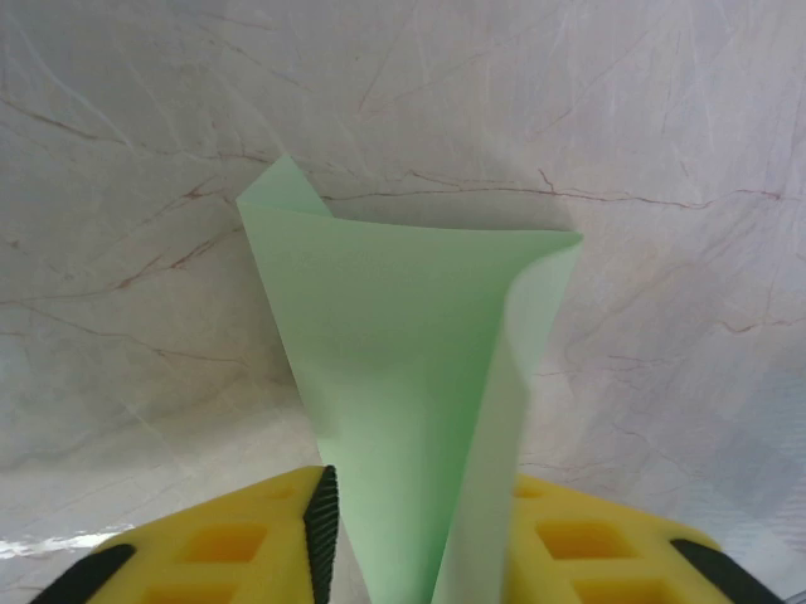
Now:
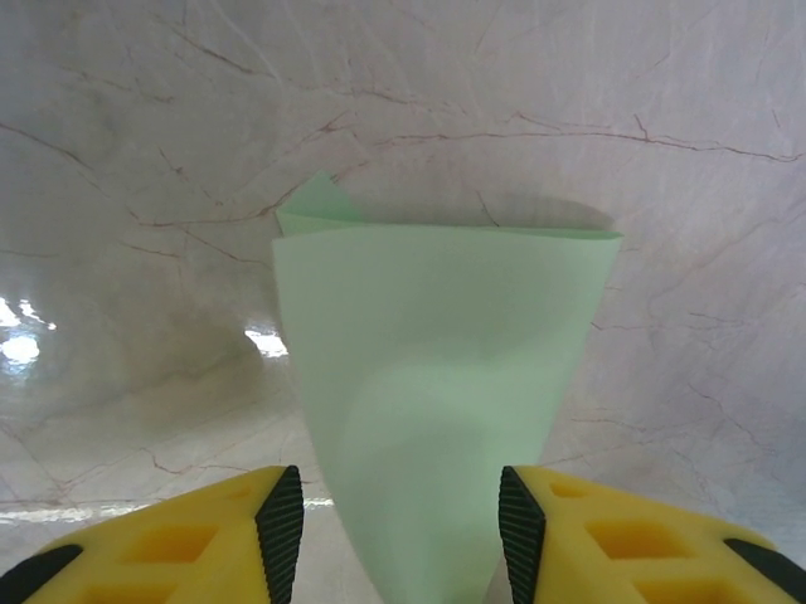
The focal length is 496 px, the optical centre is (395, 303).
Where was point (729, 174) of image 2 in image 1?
[641, 222]
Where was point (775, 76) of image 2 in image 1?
[680, 129]
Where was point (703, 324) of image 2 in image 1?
[623, 365]
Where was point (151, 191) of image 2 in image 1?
out of view
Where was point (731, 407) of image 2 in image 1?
[656, 440]
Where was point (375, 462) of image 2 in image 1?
hidden
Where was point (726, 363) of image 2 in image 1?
[648, 400]
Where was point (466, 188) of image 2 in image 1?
[358, 248]
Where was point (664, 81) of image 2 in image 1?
[568, 135]
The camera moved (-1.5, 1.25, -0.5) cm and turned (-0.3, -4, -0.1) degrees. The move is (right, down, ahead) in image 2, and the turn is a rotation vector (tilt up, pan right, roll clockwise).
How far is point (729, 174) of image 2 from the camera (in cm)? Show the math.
In image 1: (641, 222)
Lens distortion: small
Corrected for the turn = (641, 222) rotated by (0.3, 4, 0.1) degrees = (686, 217)
Parallax in x = 686 - 729 = -43 px
Pixels from centre = 686 - 395 = 291 px
Depth = (focal length × move right - pixels from centre × move ahead) / parallax = (496 × (-1.5) - 291 × (-0.5)) / (-43) = (-744 - (-145.5)) / (-43) = -598.5 / (-43) = 13.9 cm
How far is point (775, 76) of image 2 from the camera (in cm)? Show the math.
In image 1: (680, 129)
Lens distortion: small
Corrected for the turn = (680, 129) rotated by (0.3, 4, 0.1) degrees = (729, 119)
Parallax in x = 729 - 775 = -46 px
Pixels from centre = 729 - 395 = 334 px
Depth = (focal length × move right - pixels from centre × move ahead) / parallax = (496 × (-1.5) - 334 × (-0.5)) / (-46) = (-744 - (-167)) / (-46) = -577 / (-46) = 12.5 cm
